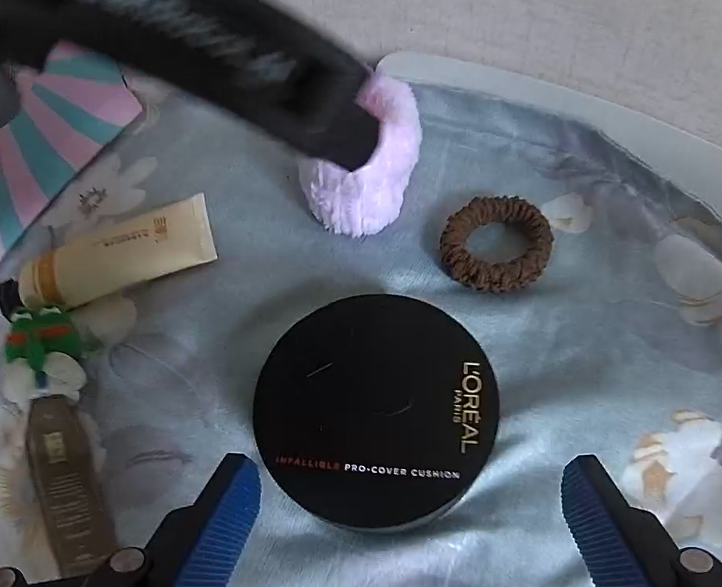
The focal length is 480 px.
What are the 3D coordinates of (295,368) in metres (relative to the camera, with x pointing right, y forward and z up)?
(-0.020, 0.145, -0.023)

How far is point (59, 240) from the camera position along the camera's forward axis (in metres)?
0.228

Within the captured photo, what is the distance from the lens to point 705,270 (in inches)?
6.07

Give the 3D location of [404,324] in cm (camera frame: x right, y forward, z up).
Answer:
(1.3, 14.8, -1.0)

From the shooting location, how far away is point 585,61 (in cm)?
17.7

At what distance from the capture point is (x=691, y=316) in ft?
0.493

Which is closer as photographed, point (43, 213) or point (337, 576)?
point (337, 576)

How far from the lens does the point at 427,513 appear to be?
118 mm

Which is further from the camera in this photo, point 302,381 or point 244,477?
point 302,381

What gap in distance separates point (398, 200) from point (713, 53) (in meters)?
0.153

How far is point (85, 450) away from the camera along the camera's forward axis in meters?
0.156

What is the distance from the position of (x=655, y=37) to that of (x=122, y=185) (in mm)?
275

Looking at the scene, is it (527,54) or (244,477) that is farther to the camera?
(527,54)

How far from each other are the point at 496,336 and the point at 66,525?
177mm

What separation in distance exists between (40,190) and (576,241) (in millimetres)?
292

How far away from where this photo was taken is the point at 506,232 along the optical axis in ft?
0.640

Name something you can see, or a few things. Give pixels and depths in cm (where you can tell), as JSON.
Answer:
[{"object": "black round compact", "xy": [378, 413], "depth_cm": 13.4}, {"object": "brown tube", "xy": [69, 492], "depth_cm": 14.4}, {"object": "pink band", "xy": [366, 179]}]

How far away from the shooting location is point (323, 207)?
0.642 ft
